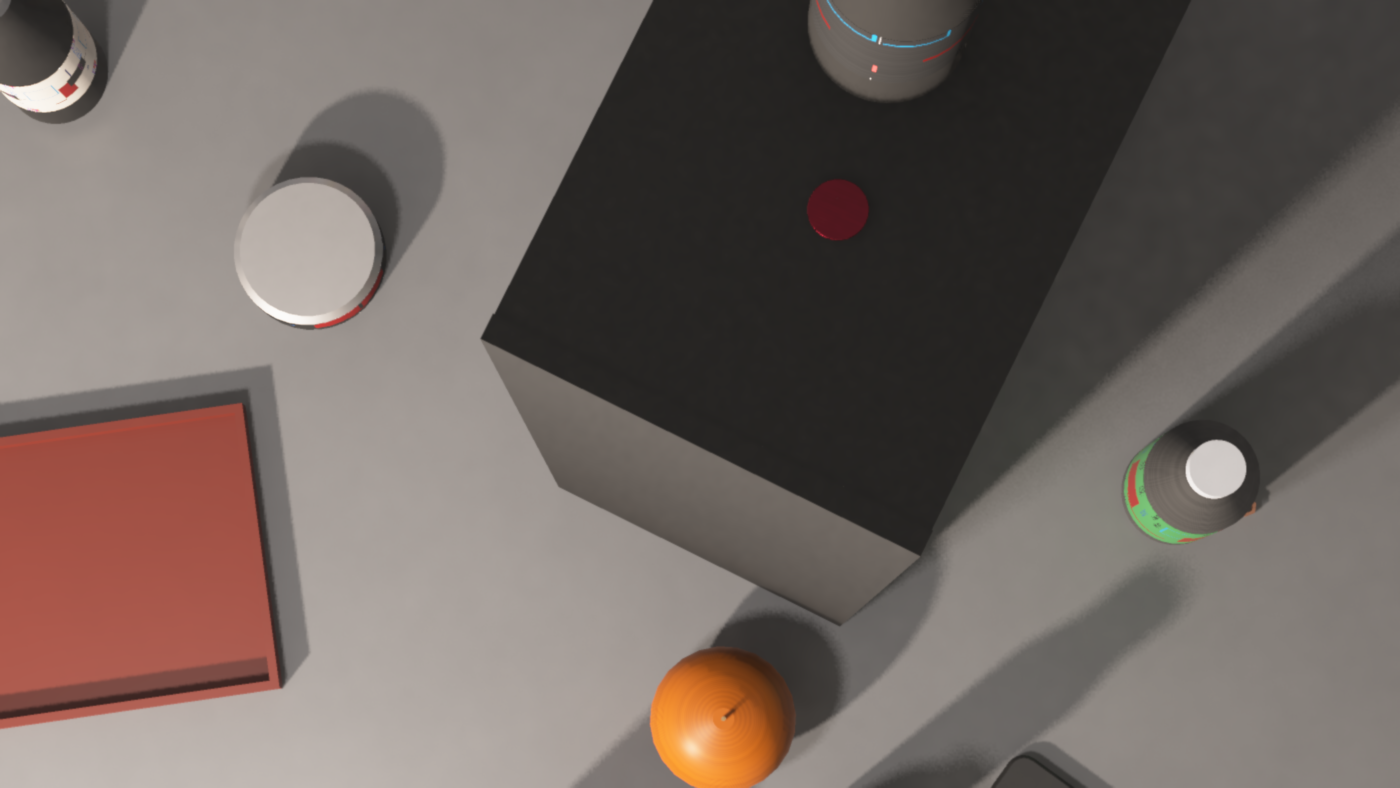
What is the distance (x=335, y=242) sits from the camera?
2.009 metres

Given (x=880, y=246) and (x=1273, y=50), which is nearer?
(x=880, y=246)

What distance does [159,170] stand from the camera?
2048 millimetres

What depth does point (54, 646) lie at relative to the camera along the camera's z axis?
6.618ft

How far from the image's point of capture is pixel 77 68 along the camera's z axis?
6.462 ft

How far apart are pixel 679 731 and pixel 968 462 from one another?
237 mm

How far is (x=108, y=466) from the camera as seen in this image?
6.653ft

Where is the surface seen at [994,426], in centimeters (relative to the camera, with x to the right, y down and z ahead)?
(17.0, 1.9, 203.3)

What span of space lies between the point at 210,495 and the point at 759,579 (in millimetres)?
326

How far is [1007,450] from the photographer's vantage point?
6.667ft

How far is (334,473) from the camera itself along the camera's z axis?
203.0 cm

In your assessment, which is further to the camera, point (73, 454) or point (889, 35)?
point (73, 454)

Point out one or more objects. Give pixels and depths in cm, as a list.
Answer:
- bottle (1191, 482): 186.6 cm

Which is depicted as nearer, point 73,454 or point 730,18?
point 730,18

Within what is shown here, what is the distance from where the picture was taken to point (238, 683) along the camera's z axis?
2015mm

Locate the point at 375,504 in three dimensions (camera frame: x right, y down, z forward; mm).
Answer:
(-187, 64, 2029)

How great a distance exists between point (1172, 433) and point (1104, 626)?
160 millimetres

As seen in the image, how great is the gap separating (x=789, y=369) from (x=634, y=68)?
0.414ft
